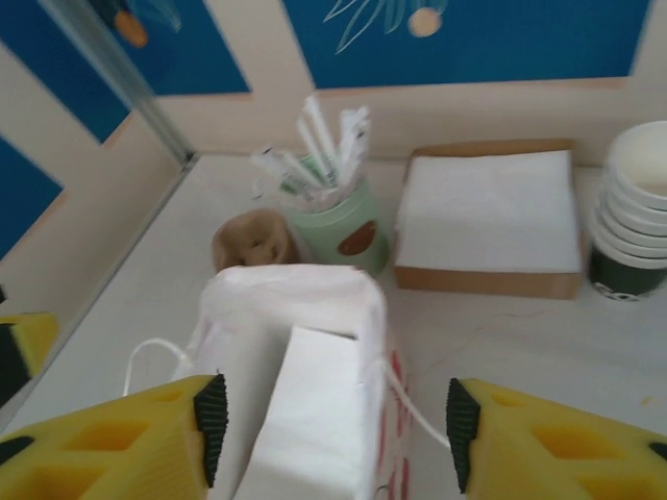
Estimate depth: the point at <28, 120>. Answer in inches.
25.8 inches

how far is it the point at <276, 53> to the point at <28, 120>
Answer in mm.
417 millimeters

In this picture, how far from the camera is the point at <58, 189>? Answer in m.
0.714 meters

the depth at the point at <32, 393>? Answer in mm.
640 millimeters

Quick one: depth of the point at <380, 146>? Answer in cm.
70.0 centimeters

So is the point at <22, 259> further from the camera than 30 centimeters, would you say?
yep

